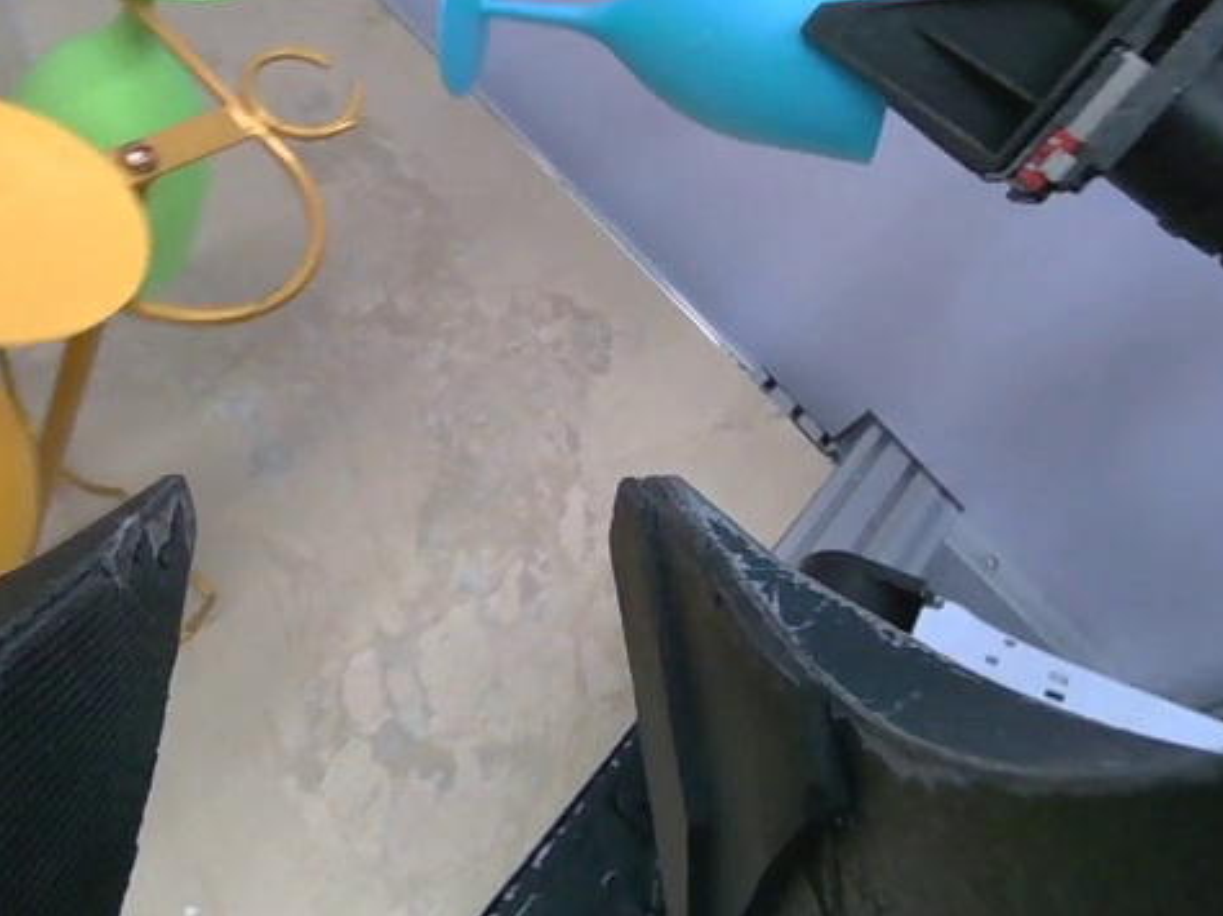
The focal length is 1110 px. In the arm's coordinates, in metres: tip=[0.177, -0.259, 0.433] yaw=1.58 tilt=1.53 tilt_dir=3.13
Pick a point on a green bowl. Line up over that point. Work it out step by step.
Green bowl: at (109, 83)
Spot straight below the gripper: below the picture
Offset right in the picture: about -0.065 m
Offset up in the picture: about 0.199 m
Picture right, in the arm's axes = (cos(yaw), sin(yaw)) = (cos(1.58), sin(1.58)) = (-0.009, 1.000)
Picture up, in the arm's axes = (-sin(yaw), cos(yaw)) = (-1.000, -0.009)
Move = offset right * picture right + offset up * picture up = -0.065 * (-0.009, 1.000) + 0.199 * (-1.000, -0.009) = (-0.198, -0.067) m
Goal = tip + move = (0.177, -0.259) + (-0.198, -0.067) = (-0.021, -0.326) m
Distance to move = sqrt((-0.198)^2 + (-0.067)^2) = 0.209 m
Lined up to begin with (within 0.02 m)? 0.209 >= 0.02, so no
